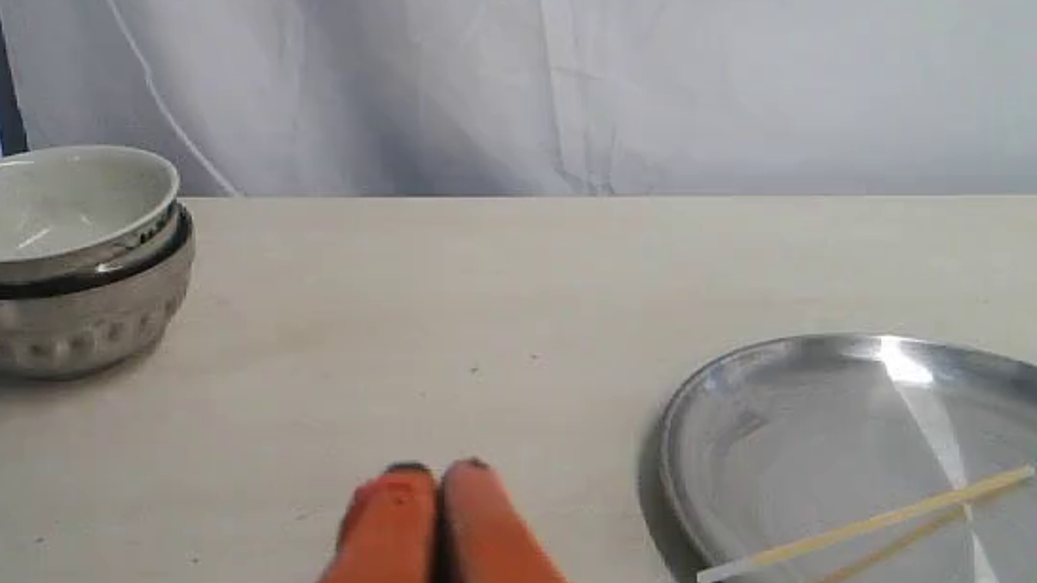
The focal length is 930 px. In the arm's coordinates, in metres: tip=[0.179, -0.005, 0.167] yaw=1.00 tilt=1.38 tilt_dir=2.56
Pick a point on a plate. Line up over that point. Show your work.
Plate: pixel (772, 439)
Spot straight below the gripper: below the image
Gap right in the image ≈ 0.177 m
Gap up in the image ≈ 0.261 m
Image right, in the arm's axes = (cos(yaw), sin(yaw)) = (cos(1.00), sin(1.00)) = (0.540, 0.841)
Image up, in the arm's axes = (-sin(yaw), cos(yaw)) = (-0.841, 0.540)
Move = gap right · image right + gap up · image up = 0.177 · (0.540, 0.841) + 0.261 · (-0.841, 0.540) = (-0.124, 0.290) m
Target = tip + move = (0.179, -0.005) + (-0.124, 0.290) = (0.055, 0.285) m
Length of the move = √((-0.124)² + 0.290²) = 0.315 m
Already lined up (within 0.02 m)? 0.315 ≥ 0.02, so no
